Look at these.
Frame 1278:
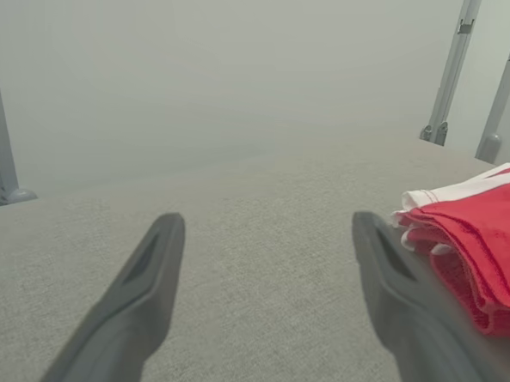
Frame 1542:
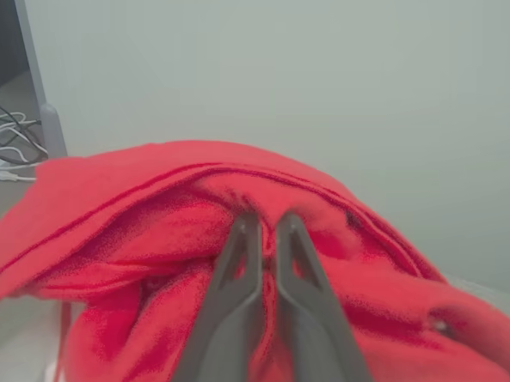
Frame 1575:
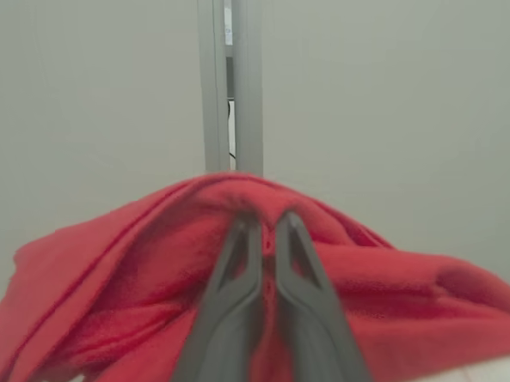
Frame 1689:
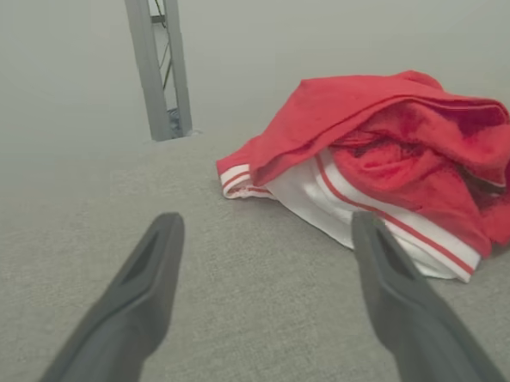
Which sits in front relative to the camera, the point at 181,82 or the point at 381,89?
the point at 381,89
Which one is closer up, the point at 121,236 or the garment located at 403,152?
the garment located at 403,152
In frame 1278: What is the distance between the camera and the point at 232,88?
29.2 inches
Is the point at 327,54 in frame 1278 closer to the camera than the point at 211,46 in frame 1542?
nope
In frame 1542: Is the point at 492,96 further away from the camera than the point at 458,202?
nope
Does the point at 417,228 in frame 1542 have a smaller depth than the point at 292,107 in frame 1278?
yep
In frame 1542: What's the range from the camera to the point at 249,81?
23.3 inches
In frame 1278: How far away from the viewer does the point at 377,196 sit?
15.9 inches
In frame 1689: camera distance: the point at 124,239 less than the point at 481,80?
yep
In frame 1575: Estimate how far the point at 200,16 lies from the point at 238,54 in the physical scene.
2.4 inches
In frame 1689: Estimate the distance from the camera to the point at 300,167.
10.6 inches
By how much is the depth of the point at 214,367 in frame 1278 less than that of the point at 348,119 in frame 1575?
13.9 inches
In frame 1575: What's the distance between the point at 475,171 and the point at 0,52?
25.0 inches
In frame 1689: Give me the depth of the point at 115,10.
23.4 inches
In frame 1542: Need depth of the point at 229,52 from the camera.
22.9 inches
